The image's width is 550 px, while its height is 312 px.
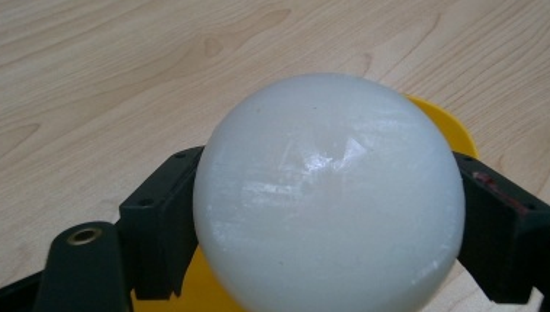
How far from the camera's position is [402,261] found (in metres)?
0.065

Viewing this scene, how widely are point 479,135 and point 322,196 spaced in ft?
0.495

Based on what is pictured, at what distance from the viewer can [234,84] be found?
18.5cm

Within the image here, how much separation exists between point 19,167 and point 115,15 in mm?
108

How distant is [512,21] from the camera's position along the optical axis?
0.678 feet

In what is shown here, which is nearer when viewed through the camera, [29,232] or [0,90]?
[29,232]

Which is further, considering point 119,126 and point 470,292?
point 119,126

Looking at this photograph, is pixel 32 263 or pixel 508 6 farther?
pixel 508 6

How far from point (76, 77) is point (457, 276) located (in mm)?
231

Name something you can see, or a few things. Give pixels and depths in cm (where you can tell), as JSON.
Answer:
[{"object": "white ball", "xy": [327, 193], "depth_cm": 6.9}, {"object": "yellow dish", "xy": [444, 124]}]

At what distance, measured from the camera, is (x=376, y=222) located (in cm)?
6.7

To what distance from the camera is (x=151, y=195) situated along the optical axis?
0.071 meters

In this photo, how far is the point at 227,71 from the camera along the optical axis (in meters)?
0.189

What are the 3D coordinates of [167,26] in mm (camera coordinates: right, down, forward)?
(-68, -82, 201)

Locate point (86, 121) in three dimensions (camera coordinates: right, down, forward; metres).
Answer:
(-0.103, -0.019, 0.176)

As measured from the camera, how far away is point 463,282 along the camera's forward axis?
0.146 meters

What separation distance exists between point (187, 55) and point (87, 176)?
8.8 centimetres

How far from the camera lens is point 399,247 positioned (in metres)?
0.066
